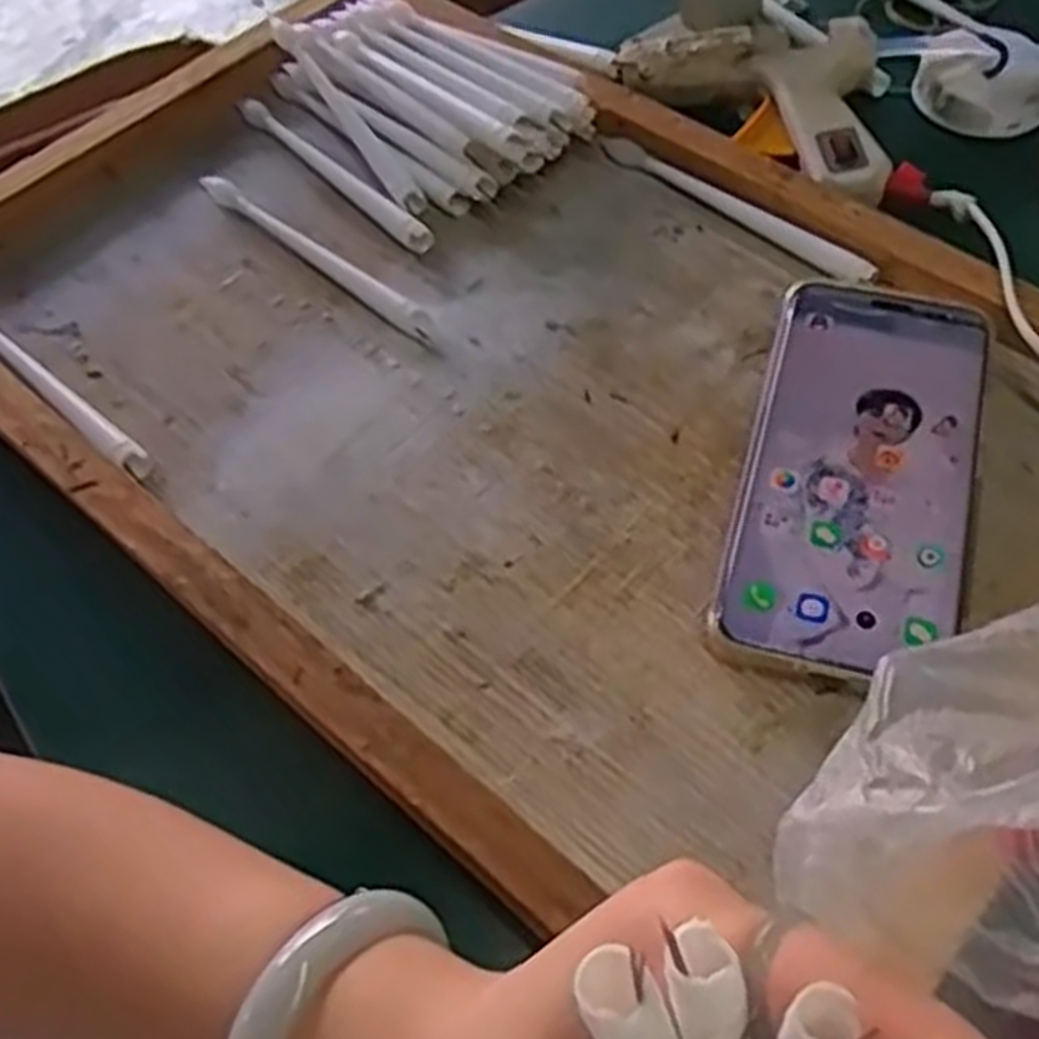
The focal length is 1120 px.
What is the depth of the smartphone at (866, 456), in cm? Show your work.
Edge pixels: (905, 295), (823, 676)
Real size across the line of sight ≈ 13.6 cm
Size in the image = √((905 − 823)² + (676 − 295)²) = 390 px
Depth = focal length × real size ÷ size in the image = 1120 × 13.6 ÷ 390 = 39.1 cm
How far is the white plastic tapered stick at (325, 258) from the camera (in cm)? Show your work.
Edge pixels: (201, 178), (433, 334)
Real size across the line of sight ≈ 11.9 cm
Size in the image = √((433 − 201)² + (334 − 178)²) = 280 px
Depth = focal length × real size ÷ size in the image = 1120 × 11.9 ÷ 280 = 47.6 cm
